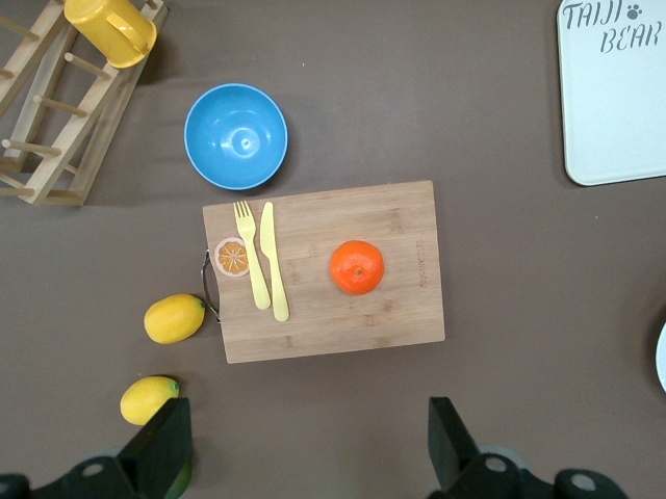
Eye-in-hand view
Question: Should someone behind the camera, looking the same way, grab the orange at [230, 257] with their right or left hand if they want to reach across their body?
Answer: Right.

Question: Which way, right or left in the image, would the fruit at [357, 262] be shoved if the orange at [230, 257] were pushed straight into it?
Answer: Right.

